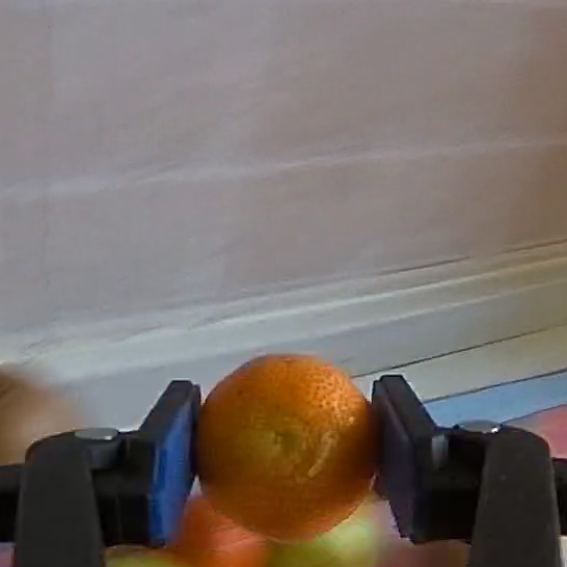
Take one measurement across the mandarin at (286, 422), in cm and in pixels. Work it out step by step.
Physical size ≈ 3.4 cm
Edges: (286, 353), (286, 540)
Size in the image = 540 − 353 = 187 px
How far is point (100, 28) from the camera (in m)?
0.235
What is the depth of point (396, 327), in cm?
38.4
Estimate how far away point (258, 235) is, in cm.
32.5
